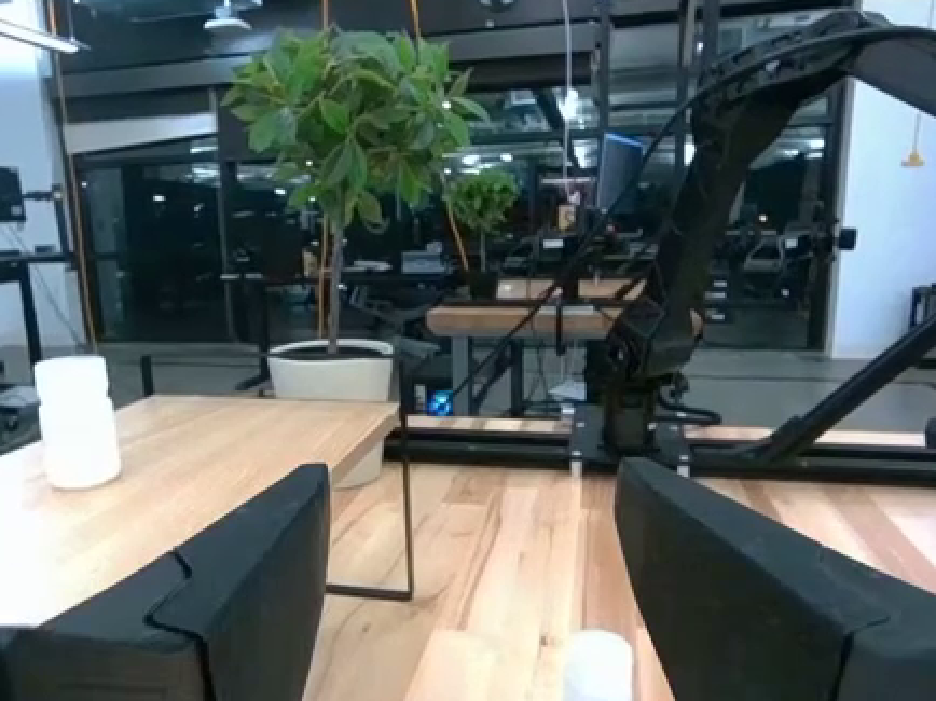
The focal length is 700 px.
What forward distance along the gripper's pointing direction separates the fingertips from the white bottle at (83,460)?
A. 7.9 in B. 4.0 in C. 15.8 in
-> A. 7.9 in
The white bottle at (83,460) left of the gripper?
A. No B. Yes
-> B. Yes
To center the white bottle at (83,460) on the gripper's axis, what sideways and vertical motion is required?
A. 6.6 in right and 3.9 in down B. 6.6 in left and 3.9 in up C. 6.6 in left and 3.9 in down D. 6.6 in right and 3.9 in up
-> C. 6.6 in left and 3.9 in down
